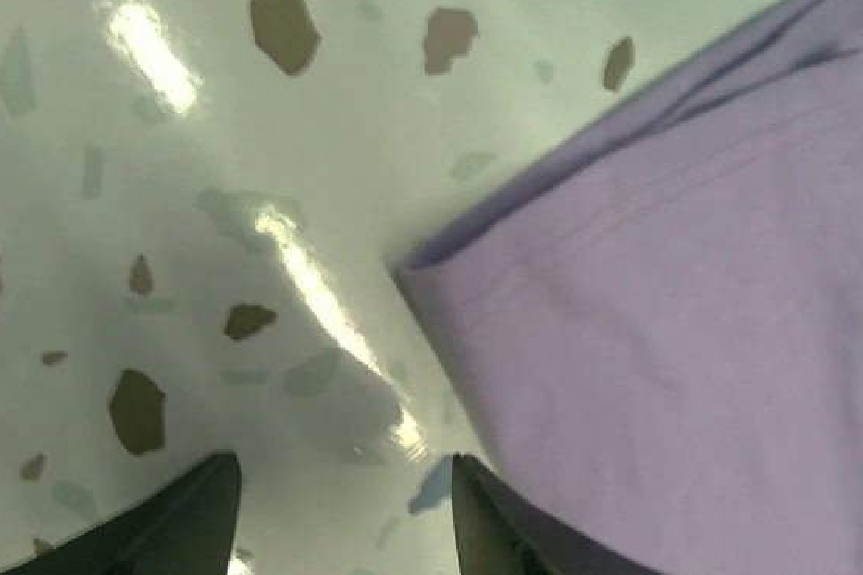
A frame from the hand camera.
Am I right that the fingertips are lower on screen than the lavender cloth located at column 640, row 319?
yes
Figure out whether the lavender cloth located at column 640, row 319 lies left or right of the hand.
right
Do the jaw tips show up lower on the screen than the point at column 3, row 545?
no
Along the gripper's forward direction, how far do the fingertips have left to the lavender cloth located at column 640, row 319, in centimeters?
~5.2 centimeters
